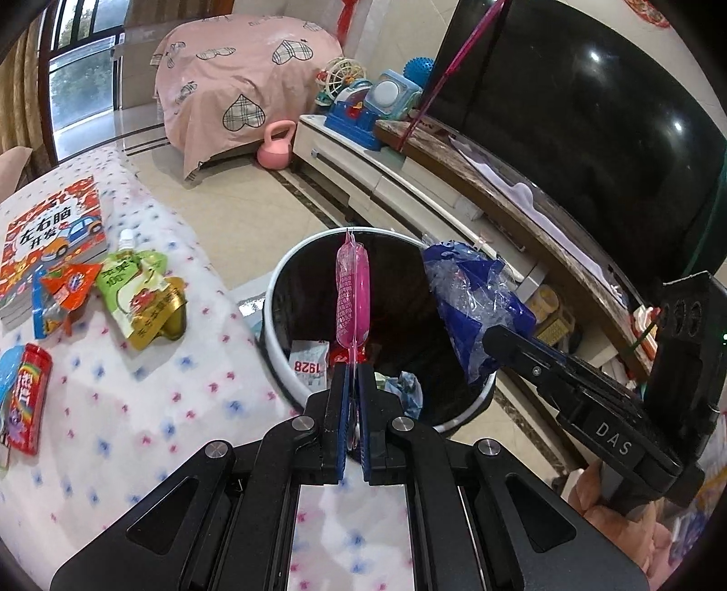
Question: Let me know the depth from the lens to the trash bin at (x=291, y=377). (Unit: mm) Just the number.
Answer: 164

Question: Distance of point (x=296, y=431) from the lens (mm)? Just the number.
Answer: 73

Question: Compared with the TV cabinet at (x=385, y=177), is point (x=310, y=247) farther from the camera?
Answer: No

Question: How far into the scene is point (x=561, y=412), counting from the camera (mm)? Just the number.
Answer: 87

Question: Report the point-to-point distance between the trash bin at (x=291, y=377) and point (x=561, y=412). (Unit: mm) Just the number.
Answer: 148

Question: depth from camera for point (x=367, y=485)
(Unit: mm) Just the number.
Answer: 156

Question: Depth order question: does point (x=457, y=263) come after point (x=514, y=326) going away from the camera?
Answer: Yes

